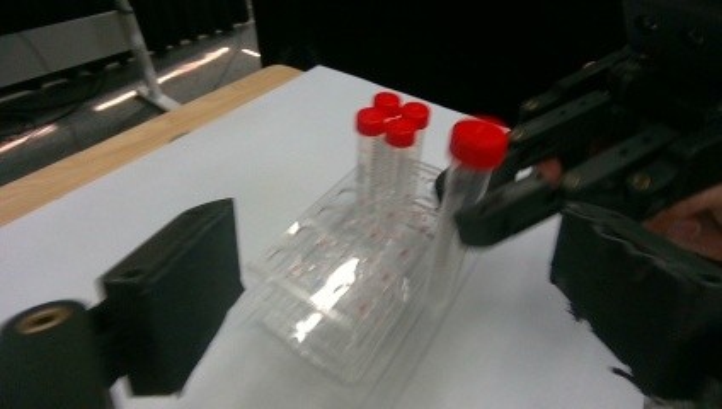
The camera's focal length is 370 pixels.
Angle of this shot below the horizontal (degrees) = 44
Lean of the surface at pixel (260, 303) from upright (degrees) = 90
